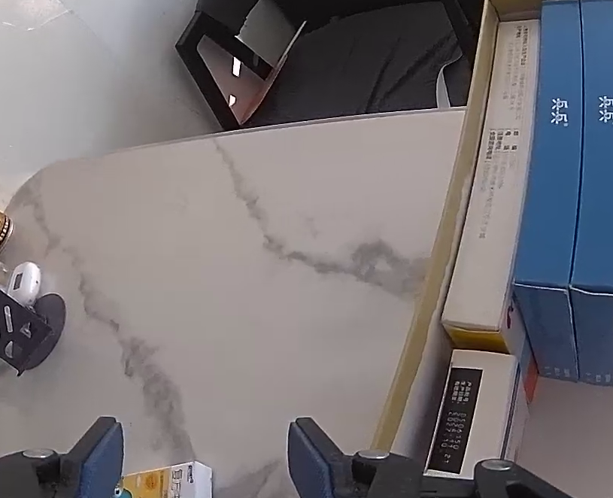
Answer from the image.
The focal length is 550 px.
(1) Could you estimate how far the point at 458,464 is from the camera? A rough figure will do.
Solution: 200 mm
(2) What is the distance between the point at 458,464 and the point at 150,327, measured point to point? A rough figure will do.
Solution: 328 mm
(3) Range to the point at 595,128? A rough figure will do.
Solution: 225 mm
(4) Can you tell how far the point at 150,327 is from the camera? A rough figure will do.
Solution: 465 mm
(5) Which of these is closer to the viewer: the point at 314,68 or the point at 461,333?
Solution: the point at 461,333
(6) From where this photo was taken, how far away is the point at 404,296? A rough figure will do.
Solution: 363 mm
